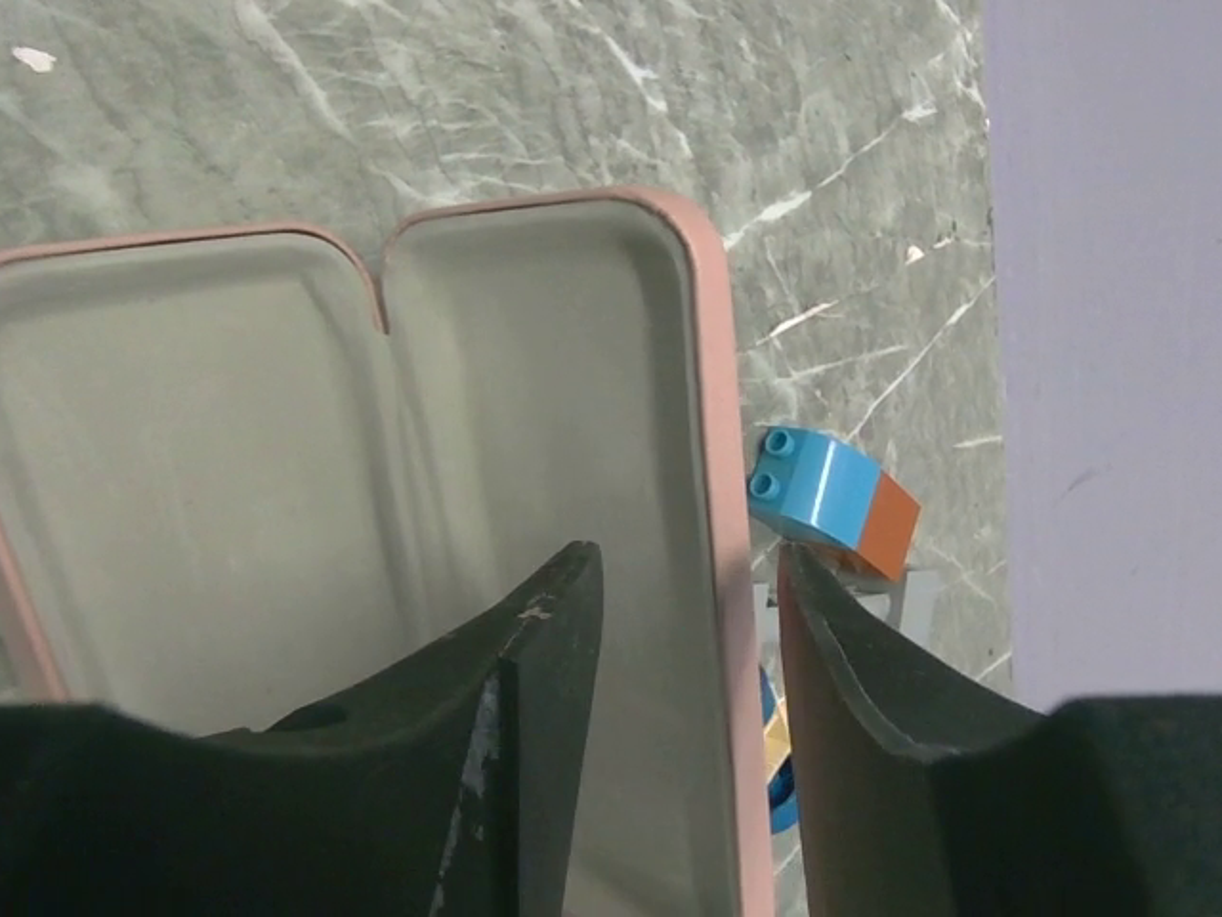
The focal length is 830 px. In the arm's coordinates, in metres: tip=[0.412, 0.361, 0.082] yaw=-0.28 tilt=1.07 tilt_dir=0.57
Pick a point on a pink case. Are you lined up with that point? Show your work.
Pink case: at (270, 457)
Going straight down, the gripper lands at: (683, 558)
Offset right in the image ≈ -0.041 m
Offset up in the image ≈ 0.016 m
Image right, in the arm's axes = (cos(yaw), sin(yaw)) = (cos(-0.28), sin(-0.28)) = (0.961, -0.276)
Image up, in the arm's axes = (-sin(yaw), cos(yaw)) = (0.276, 0.961)
Move = offset right * image right + offset up * image up = -0.041 * (0.961, -0.276) + 0.016 * (0.276, 0.961) = (-0.035, 0.027) m
New position = tip + move = (0.412, 0.361) + (-0.035, 0.027) = (0.377, 0.388) m
Distance to move = sqrt((-0.035)^2 + 0.027^2) = 0.044 m
Lined up (within 0.02 m)? 0.044 >= 0.02, so no
